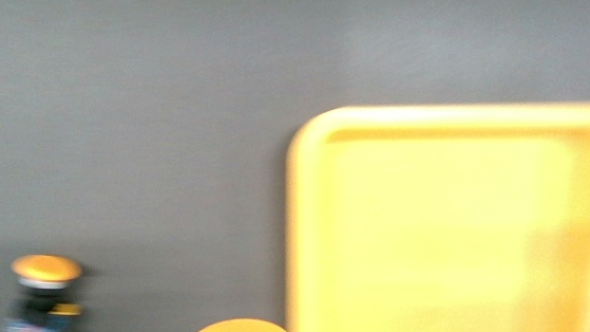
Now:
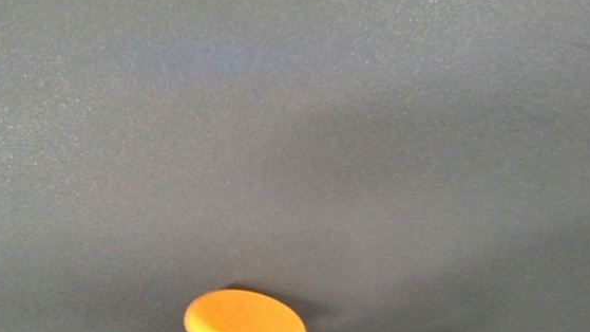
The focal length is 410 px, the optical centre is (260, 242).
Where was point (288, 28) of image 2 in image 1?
[84, 158]
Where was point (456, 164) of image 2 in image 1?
[137, 229]
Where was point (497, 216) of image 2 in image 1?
[150, 254]
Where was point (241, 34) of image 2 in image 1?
[66, 153]
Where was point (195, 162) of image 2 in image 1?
[35, 192]
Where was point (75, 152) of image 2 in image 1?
out of view
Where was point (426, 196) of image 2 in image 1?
[123, 237]
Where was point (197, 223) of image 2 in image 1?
[29, 216]
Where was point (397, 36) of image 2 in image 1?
[124, 175]
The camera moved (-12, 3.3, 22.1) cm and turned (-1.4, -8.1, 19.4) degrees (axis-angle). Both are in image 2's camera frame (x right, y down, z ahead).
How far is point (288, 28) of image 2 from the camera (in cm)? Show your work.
In image 1: (84, 158)
Lens distortion: small
Corrected for the turn = (84, 158) rotated by (1.4, 8.1, -19.4) degrees = (129, 203)
Disparity in y = 203 - 28 = 175 px
Pixels from centre = 203 - 242 = -39 px
Depth = (focal length * move down - pixels from centre * move ahead) / disparity = (410 * 3.3 - (-39) * 22.1) / 175 = (1353 - (-861.9)) / 175 = 2214.9 / 175 = 12.7 cm
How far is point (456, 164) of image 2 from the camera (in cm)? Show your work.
In image 1: (137, 229)
Lens distortion: small
Corrected for the turn = (137, 229) rotated by (1.4, 8.1, -19.4) degrees = (198, 250)
Disparity in x = 198 - 456 = -258 px
Pixels from centre = 198 - 260 = -62 px
Depth = (focal length * move right - pixels from centre * move ahead) / disparity = (410 * (-12) - (-62) * 22.1) / (-258) = (-4920 - (-1370.2)) / (-258) = -3549.8 / (-258) = 13.8 cm
